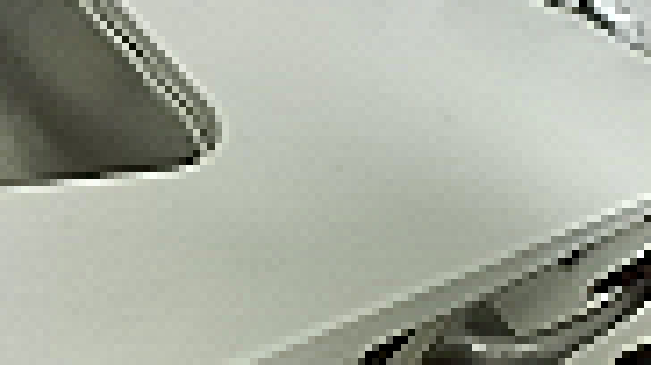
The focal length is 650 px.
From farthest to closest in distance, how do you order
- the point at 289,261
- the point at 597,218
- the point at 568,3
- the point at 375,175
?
the point at 568,3
the point at 597,218
the point at 375,175
the point at 289,261

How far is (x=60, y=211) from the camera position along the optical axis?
0.272 metres

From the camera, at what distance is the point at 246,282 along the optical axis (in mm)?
279

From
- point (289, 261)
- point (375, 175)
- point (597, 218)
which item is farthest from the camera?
point (597, 218)

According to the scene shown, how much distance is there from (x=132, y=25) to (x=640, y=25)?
0.987m

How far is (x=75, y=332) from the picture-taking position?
0.229 m

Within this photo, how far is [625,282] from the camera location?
620mm

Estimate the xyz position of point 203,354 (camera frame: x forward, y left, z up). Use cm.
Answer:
(24.1, 4.3, -6.3)

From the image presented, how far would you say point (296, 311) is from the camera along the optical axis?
27.7cm

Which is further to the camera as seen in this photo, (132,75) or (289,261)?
(132,75)

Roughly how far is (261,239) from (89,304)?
0.278 feet

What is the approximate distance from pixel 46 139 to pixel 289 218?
0.690 feet

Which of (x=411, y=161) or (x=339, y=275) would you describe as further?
(x=411, y=161)

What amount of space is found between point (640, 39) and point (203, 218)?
1054 mm

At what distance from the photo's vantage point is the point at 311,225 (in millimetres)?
327

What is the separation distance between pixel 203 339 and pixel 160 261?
41mm

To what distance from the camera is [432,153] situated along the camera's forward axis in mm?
447

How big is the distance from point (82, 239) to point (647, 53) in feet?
3.645

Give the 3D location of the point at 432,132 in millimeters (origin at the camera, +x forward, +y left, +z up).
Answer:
(475, -79, 37)

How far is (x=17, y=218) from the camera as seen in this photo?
261mm

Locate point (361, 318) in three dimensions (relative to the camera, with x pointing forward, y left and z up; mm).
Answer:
(296, -17, -63)

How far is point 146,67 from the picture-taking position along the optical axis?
0.395 metres
